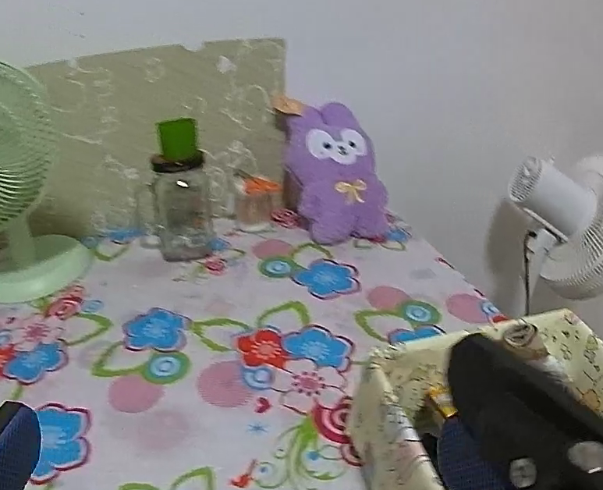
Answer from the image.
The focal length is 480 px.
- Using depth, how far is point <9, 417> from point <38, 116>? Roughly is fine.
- 18 inches
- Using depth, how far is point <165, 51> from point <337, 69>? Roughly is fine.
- 11 inches
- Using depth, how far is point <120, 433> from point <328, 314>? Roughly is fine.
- 10 inches
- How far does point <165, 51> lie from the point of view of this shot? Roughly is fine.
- 26 inches
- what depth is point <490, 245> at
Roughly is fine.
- 39 inches
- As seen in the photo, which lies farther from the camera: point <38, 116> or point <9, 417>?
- Point <38, 116>
